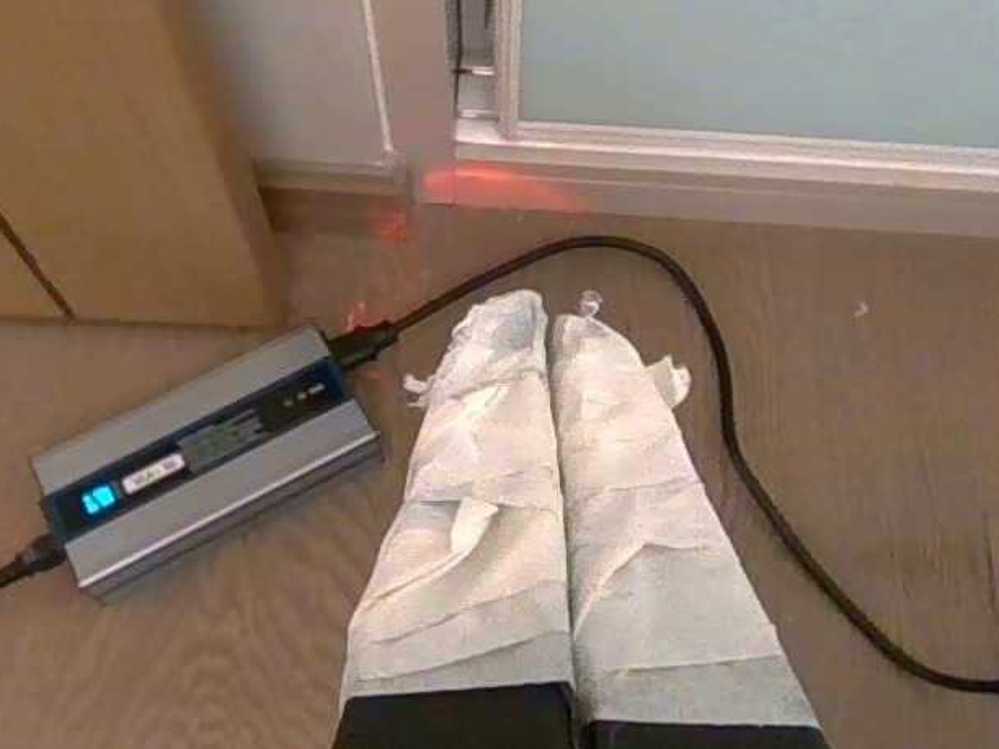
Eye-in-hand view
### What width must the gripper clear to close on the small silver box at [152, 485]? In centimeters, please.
Close to 11.0 centimeters.

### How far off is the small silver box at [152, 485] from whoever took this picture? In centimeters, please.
It's about 74.1 centimeters away.

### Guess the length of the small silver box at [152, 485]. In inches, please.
around 8.9 inches

